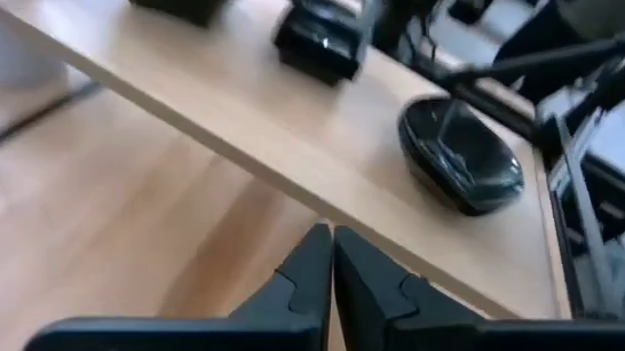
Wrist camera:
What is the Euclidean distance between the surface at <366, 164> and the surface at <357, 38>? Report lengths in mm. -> 104 mm.
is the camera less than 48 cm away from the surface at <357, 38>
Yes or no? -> Yes.
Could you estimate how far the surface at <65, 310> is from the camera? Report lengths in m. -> 0.248 m.
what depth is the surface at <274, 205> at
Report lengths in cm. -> 37.7 cm.
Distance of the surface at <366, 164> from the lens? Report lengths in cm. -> 23.6 cm.
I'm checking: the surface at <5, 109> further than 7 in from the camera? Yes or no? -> Yes.
